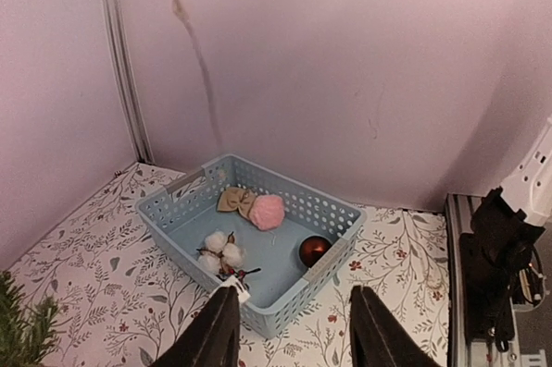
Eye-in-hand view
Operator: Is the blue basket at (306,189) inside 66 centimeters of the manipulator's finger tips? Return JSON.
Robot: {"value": true}
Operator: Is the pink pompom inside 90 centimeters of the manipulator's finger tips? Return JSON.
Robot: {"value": true}
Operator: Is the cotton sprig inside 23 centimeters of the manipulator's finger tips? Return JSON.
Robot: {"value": false}
